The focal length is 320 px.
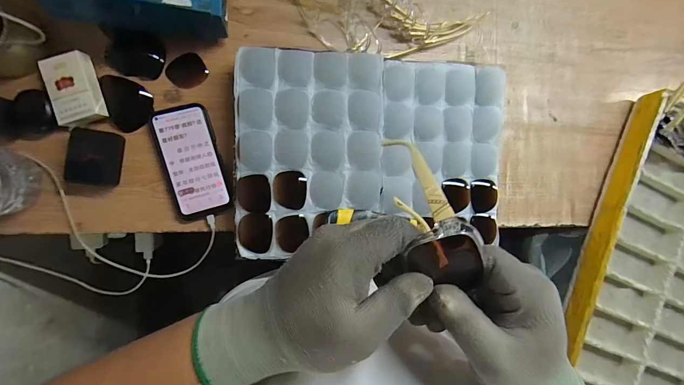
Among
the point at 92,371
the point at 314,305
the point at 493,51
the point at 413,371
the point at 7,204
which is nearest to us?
the point at 314,305

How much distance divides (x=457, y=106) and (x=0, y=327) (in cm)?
85.3

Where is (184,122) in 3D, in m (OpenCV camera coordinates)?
(-0.233, -0.104, 0.486)

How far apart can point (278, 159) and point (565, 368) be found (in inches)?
15.22

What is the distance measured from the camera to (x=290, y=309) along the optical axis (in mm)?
188

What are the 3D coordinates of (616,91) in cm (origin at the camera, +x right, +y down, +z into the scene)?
(55.5, -20.4, 62.4)

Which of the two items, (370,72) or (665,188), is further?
(665,188)

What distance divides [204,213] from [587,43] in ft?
2.536

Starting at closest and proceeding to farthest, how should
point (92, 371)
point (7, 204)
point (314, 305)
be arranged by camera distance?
point (314, 305) → point (92, 371) → point (7, 204)

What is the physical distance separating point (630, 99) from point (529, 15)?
27.5 centimetres

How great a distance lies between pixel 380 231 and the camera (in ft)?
0.639

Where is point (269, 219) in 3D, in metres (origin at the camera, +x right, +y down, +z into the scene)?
(-0.103, 0.038, 0.463)

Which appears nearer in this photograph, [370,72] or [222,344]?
[222,344]

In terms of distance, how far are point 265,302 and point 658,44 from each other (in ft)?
2.938

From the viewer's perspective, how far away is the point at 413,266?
0.729ft

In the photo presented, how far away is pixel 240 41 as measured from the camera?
508mm

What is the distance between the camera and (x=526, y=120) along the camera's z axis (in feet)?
1.968

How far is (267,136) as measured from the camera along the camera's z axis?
1.509 ft

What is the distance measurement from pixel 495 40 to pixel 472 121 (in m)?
0.202

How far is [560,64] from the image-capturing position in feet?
1.994

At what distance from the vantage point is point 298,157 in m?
0.467

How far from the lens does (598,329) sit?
630mm

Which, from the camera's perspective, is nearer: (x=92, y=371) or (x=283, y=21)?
(x=92, y=371)
